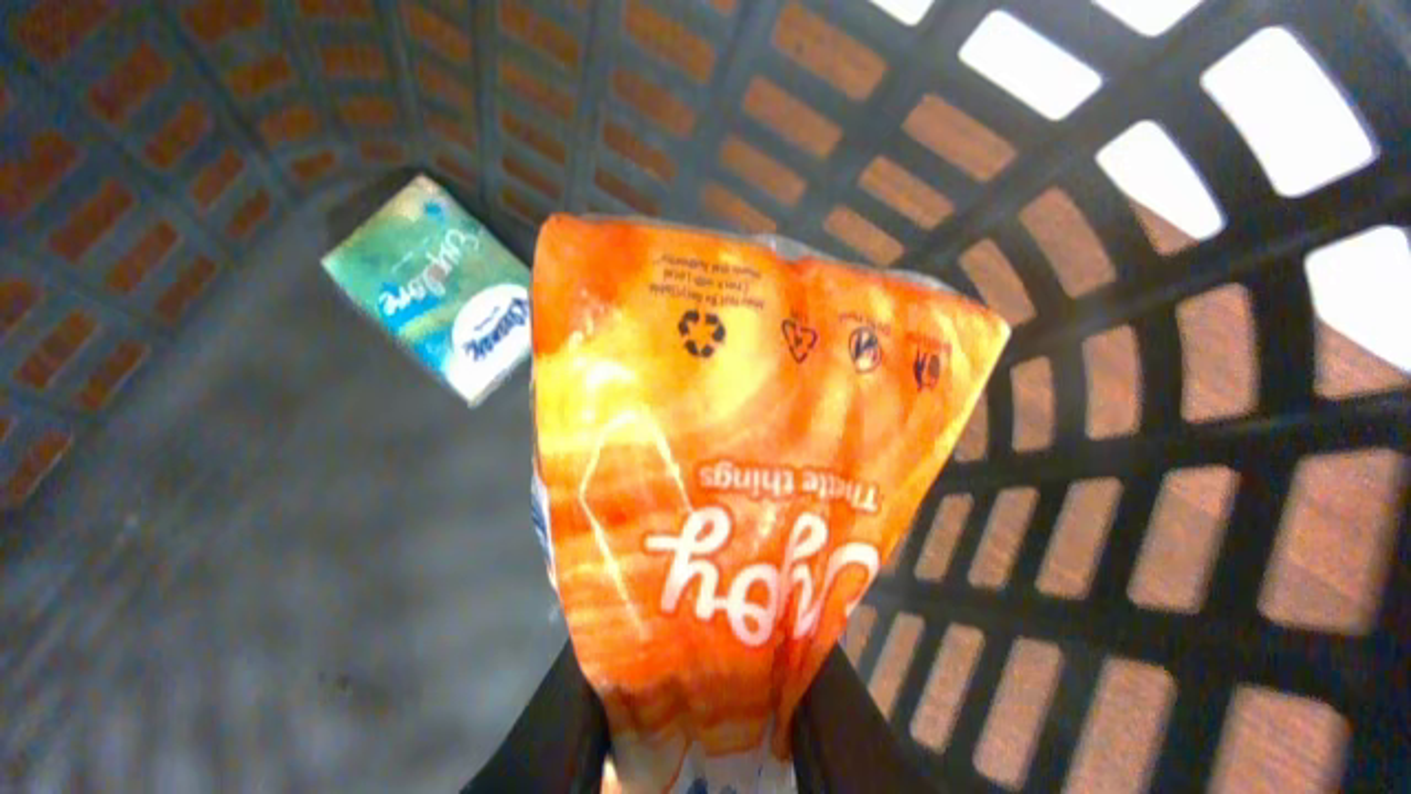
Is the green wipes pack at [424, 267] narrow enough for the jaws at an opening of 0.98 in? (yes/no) no
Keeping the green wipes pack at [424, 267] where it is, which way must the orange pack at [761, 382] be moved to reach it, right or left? left
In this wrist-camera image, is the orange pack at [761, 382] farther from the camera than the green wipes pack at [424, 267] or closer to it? closer
